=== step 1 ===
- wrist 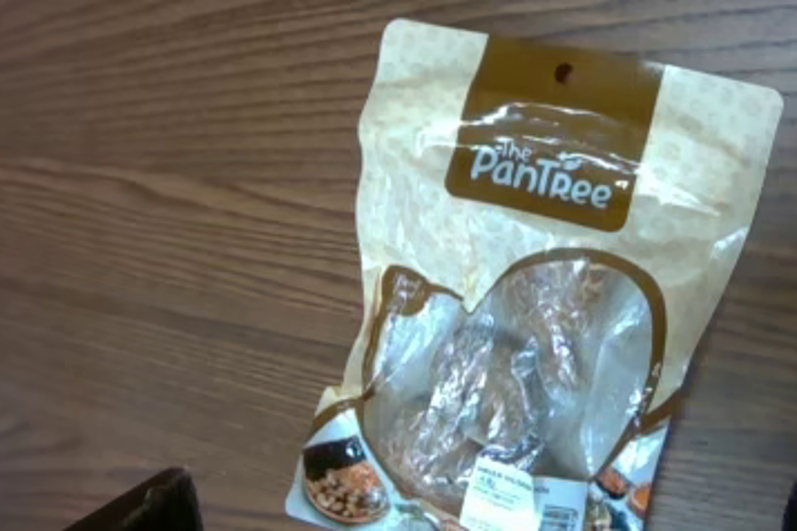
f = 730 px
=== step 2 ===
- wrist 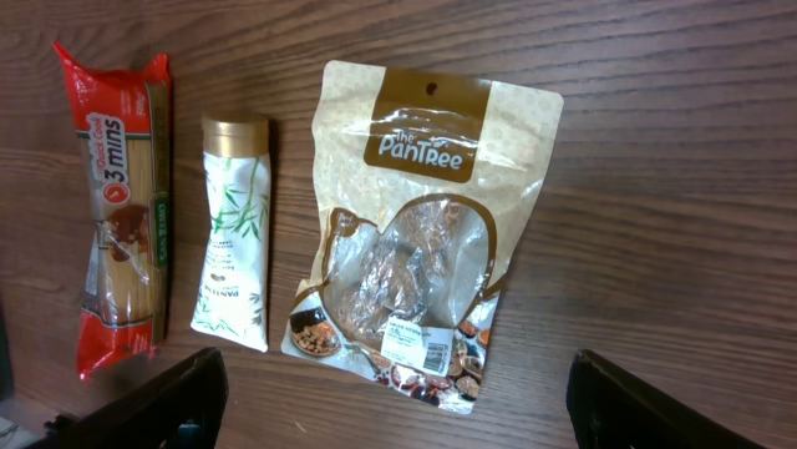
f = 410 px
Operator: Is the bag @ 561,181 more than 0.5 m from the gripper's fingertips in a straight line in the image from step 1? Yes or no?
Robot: no
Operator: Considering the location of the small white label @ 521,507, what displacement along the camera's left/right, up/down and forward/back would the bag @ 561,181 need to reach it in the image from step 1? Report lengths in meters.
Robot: left 0.014, down 0.130, forward 0.020
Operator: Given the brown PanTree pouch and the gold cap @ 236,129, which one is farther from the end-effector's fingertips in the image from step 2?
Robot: gold cap
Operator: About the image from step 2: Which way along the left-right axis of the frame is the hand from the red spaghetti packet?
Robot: right
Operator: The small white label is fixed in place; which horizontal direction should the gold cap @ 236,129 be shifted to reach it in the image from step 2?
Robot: right
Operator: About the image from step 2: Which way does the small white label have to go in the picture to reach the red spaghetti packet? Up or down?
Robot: up
